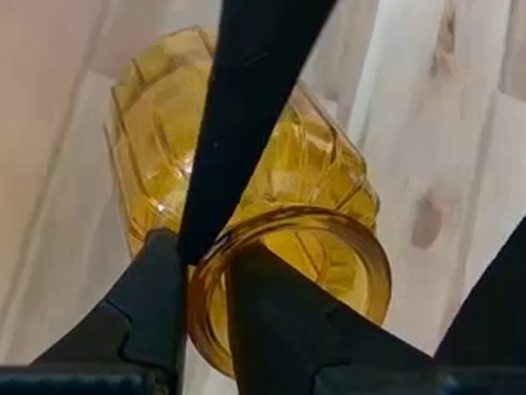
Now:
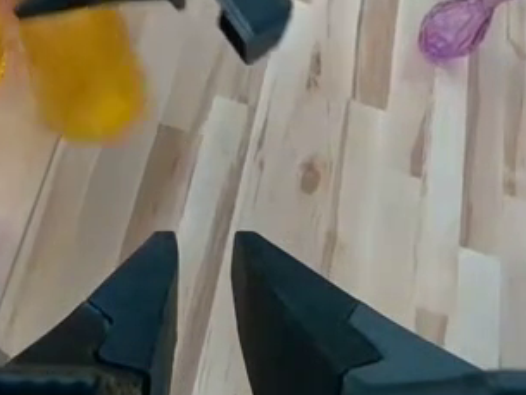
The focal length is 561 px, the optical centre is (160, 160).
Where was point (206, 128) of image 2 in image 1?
hidden
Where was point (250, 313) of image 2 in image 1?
on the gripper
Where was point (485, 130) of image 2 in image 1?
out of view
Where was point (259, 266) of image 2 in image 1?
on the gripper
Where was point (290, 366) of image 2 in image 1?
on the gripper
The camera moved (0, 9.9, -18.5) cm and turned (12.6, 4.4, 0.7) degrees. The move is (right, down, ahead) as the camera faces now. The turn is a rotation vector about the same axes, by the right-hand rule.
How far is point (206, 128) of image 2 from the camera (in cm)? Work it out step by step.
Same point in image 1: hidden, so can't triangulate
Estimated depth: about 53.5 cm
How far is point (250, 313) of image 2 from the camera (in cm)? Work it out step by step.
Same point in image 1: it moves with the camera, so can't triangulate
Estimated depth: about 9.0 cm
